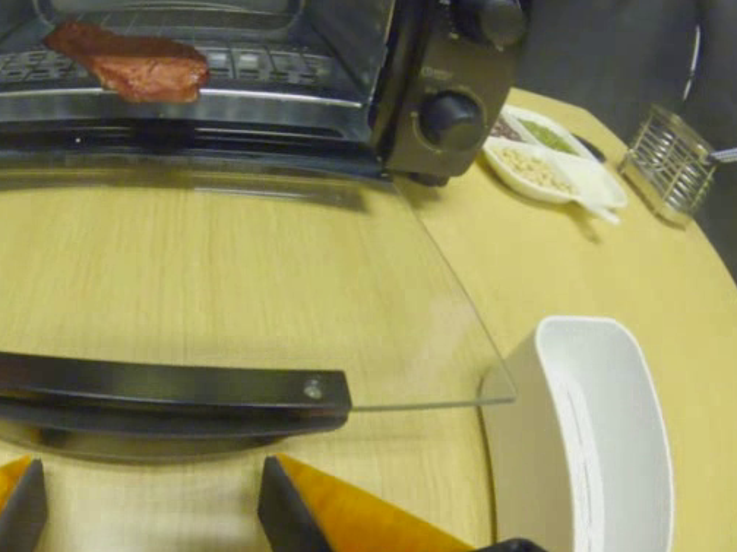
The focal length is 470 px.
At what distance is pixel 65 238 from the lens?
0.190m

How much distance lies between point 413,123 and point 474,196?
94 mm

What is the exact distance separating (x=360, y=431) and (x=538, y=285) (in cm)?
15.6

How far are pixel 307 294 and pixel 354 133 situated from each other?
0.381 feet

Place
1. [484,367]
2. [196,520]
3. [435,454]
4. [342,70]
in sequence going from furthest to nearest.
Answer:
[342,70] > [484,367] > [435,454] > [196,520]

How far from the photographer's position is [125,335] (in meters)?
0.164

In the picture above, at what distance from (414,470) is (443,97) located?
0.203 m

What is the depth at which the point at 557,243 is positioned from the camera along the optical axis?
0.315 metres

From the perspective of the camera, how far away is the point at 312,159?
0.250m

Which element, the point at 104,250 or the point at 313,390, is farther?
the point at 104,250

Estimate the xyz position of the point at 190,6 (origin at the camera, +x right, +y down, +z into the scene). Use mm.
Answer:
(-130, -286, 343)

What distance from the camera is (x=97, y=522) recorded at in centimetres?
10.9

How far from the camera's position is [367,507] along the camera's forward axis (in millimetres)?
116

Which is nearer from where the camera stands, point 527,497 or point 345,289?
point 527,497

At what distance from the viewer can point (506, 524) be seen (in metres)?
0.151

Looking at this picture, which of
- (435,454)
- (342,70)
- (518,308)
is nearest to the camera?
(435,454)

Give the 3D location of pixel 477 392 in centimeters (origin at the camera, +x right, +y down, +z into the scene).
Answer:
(5.1, 5.4, 19.6)

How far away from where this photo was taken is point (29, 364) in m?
0.096

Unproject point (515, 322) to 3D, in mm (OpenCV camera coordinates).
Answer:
(80, 26, 238)

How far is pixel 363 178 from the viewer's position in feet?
0.854

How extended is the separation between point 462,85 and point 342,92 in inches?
3.05

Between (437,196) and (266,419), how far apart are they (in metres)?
0.227

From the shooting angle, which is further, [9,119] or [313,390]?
[9,119]
